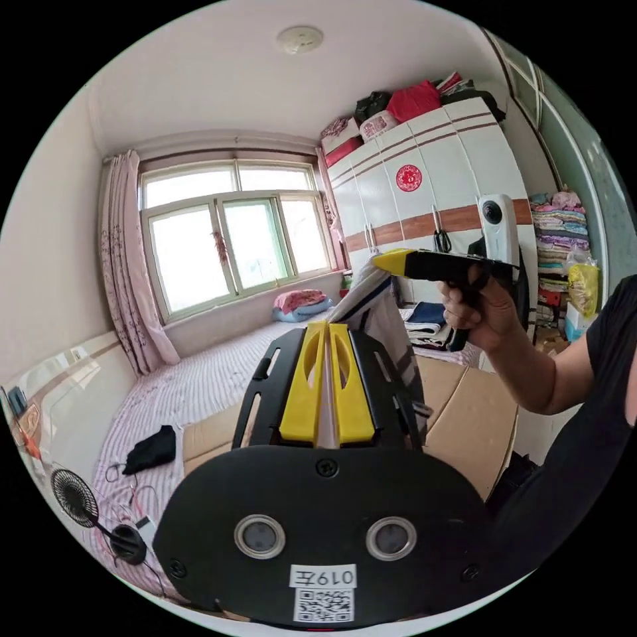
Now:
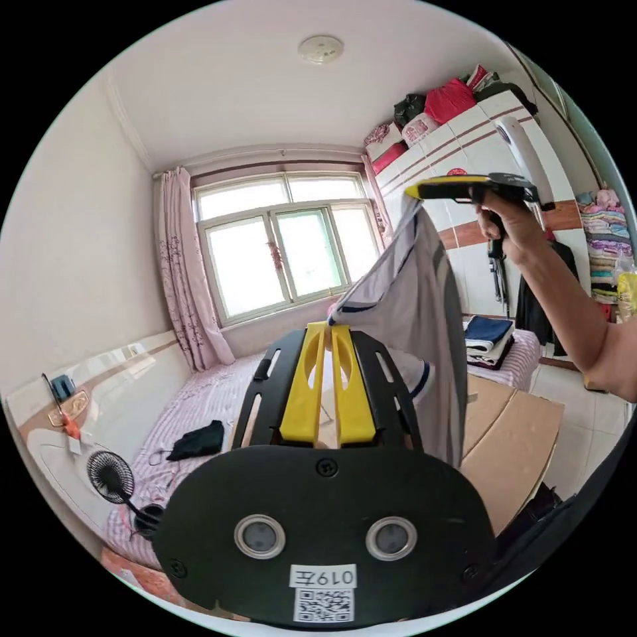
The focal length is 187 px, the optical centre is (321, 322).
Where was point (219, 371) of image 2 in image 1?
[164, 372]
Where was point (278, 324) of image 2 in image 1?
[223, 318]
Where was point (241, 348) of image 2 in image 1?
[185, 347]
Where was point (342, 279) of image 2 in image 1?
[288, 271]
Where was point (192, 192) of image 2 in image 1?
[139, 177]
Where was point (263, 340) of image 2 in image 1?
[207, 337]
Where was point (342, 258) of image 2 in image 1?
[289, 249]
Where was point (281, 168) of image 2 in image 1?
[233, 155]
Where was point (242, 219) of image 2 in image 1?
[187, 207]
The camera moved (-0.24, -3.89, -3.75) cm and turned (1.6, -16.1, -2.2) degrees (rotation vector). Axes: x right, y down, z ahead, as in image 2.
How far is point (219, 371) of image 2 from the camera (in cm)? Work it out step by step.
In image 1: (164, 372)
Lens distortion: too large to triangulate
Depth ≈ 168.1 cm
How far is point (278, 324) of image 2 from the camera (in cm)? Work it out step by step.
In image 1: (223, 318)
Lens distortion: too large to triangulate
Depth ≈ 216.0 cm
